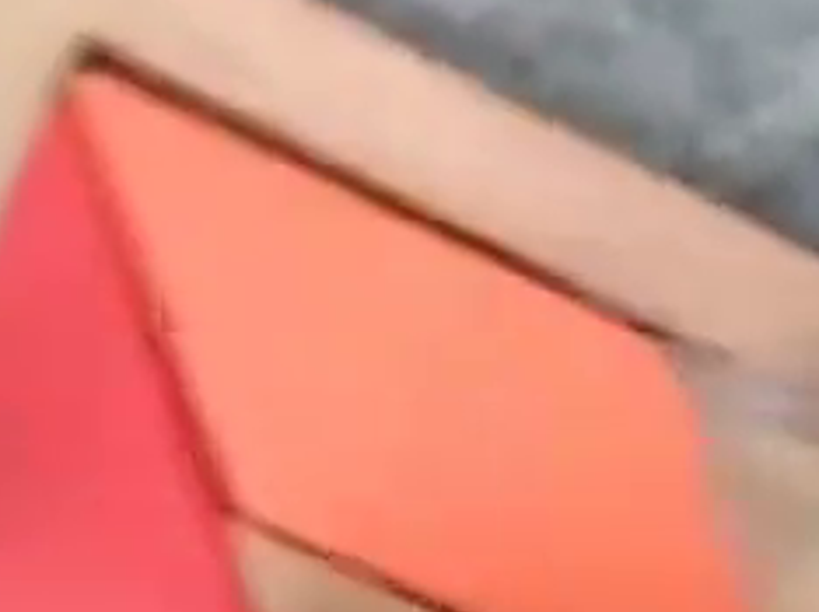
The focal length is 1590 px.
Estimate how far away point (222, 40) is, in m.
0.12
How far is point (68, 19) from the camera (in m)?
0.12
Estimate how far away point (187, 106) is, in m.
0.12
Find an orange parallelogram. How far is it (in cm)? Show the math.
Position in the image: (439, 410)
Endpoints: (368, 573), (513, 271)
Size in the image = √((513 − 368)² + (573 − 271)²) = 335 px
True size ≈ 2.7 cm
Distance = focal length × true size / size in the image = 1590 × 2.7 / 335 = 12.8 cm
